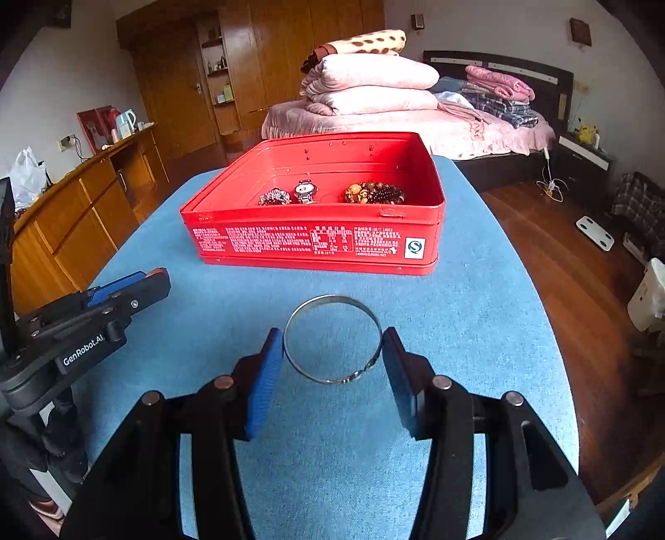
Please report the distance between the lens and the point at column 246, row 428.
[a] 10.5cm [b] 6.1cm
[b] 6.1cm
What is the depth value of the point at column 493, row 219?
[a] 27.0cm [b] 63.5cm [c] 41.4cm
[a] 27.0cm
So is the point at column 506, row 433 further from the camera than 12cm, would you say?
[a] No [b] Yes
[a] No
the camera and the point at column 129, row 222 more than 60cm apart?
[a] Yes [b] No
[a] Yes
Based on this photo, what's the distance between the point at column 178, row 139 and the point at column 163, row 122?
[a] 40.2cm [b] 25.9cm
[a] 40.2cm
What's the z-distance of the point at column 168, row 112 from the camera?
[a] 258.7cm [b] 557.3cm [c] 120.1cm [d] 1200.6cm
[a] 258.7cm
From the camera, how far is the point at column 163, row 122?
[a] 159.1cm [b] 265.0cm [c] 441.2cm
[b] 265.0cm
